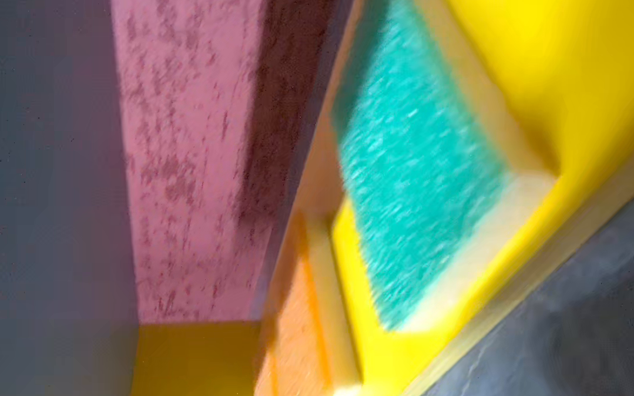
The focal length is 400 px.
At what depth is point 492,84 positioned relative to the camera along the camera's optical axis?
11.0 cm

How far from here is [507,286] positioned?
4.04 inches

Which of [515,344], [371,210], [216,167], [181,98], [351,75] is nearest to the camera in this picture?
[515,344]

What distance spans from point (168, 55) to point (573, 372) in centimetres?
38.7

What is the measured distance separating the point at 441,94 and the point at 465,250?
40 mm

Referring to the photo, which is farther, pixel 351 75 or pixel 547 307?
pixel 351 75

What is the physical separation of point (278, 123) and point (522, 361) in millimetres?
377

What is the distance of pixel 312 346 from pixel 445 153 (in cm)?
12.9

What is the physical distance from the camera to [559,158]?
88mm

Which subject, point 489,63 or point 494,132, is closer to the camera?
point 494,132

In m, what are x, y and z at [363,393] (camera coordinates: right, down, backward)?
(0.022, 0.087, -0.181)

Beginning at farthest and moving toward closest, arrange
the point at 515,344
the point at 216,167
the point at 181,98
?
the point at 216,167, the point at 181,98, the point at 515,344

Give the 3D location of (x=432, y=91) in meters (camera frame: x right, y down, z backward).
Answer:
(0.032, -0.028, -0.109)

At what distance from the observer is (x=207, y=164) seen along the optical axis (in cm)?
48.0

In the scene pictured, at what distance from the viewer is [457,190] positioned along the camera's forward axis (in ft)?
0.31

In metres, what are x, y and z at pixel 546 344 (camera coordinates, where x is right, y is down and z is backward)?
(0.064, 0.038, -0.097)

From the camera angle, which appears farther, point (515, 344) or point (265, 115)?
point (265, 115)

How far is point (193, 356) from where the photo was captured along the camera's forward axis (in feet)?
1.43

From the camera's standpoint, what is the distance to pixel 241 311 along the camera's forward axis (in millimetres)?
718

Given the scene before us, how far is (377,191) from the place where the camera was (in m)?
0.14

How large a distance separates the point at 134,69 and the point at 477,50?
13.60 inches

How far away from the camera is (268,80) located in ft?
1.36
